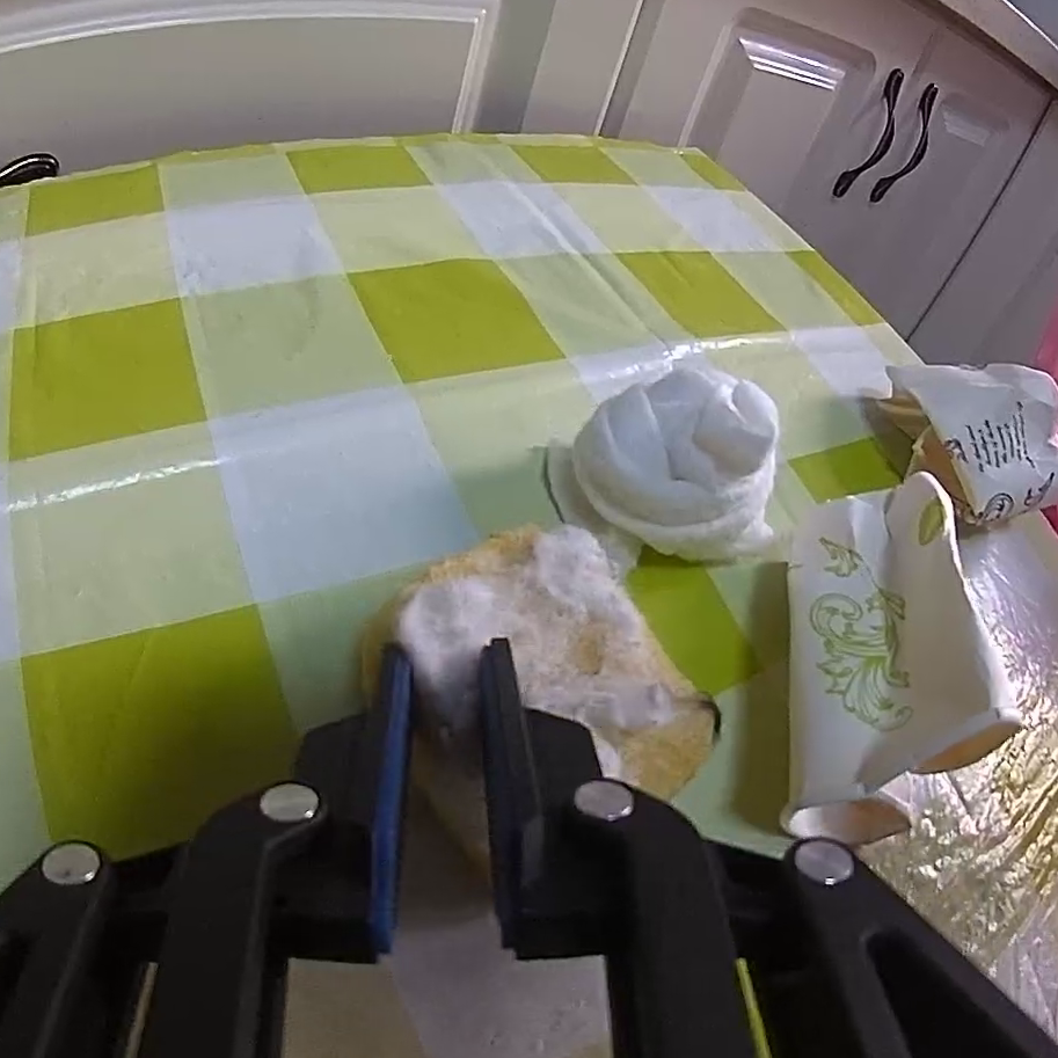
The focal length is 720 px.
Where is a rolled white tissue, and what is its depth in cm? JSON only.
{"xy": [684, 454], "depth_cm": 15.8}
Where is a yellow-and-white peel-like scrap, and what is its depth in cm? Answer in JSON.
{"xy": [568, 657], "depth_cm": 13.0}
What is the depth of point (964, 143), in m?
0.507
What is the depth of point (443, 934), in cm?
11.8
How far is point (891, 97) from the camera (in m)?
0.422
